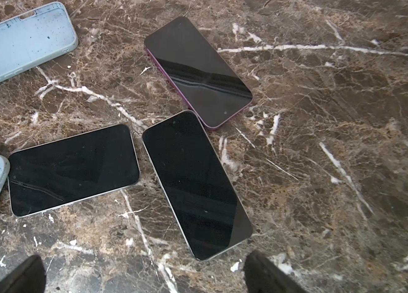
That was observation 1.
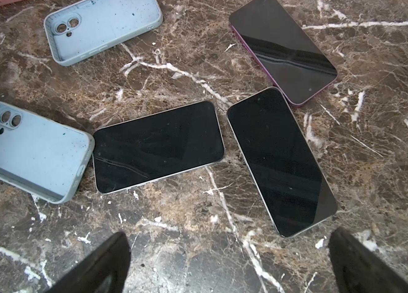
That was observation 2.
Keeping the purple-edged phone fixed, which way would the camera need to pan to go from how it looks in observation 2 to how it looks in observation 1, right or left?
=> right
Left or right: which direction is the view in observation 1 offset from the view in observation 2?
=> right
